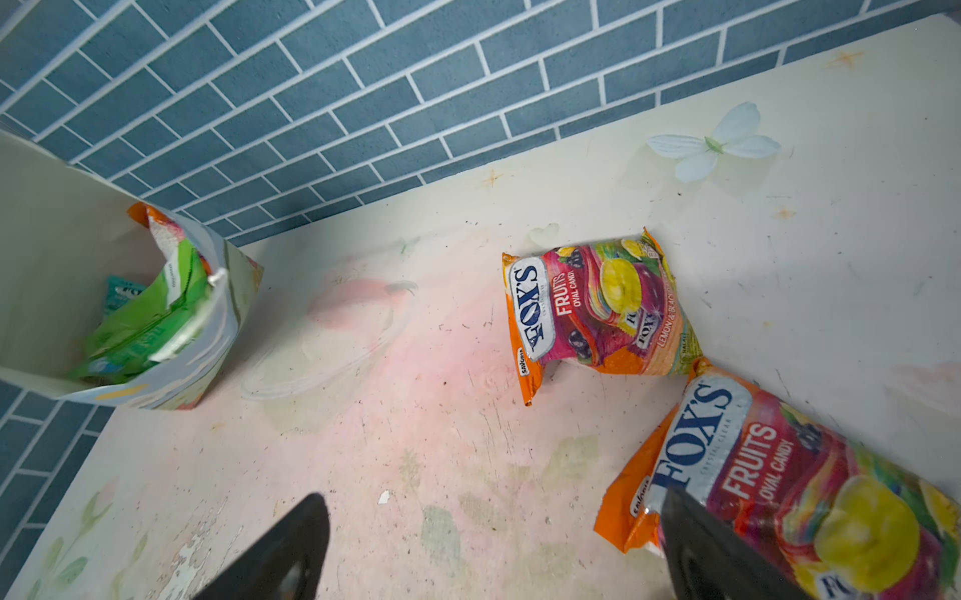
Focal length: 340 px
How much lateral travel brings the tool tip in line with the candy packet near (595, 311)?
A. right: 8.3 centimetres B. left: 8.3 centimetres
A

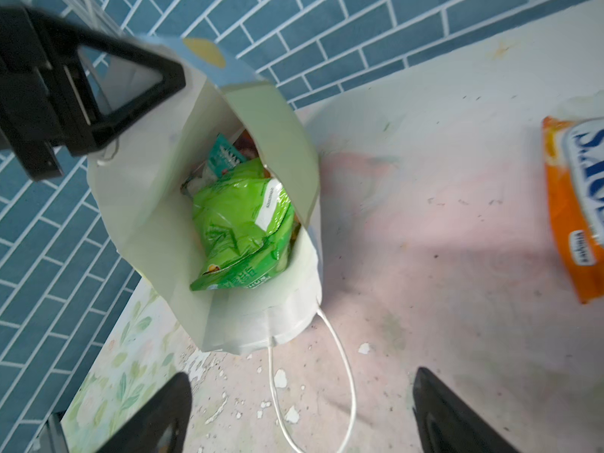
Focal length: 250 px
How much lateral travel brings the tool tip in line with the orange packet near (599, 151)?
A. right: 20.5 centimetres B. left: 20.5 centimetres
A

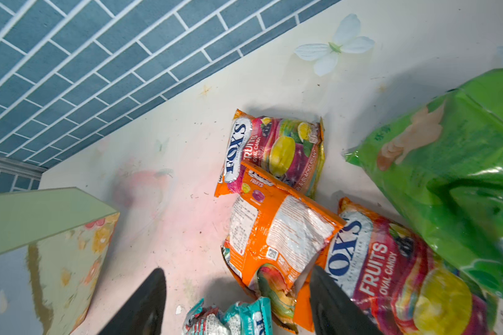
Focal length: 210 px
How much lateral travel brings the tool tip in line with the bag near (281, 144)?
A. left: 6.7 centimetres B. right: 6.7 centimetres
B

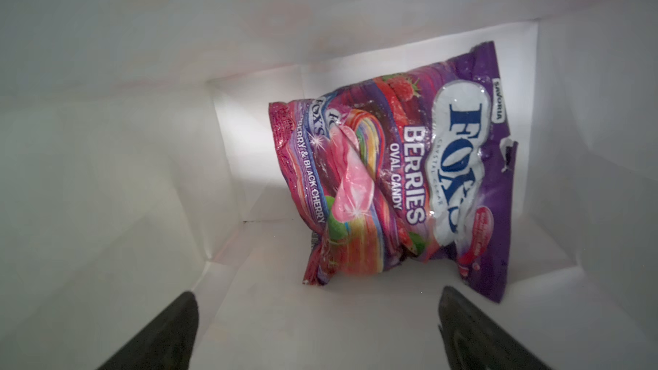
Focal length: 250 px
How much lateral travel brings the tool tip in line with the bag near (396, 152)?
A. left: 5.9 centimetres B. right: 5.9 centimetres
B

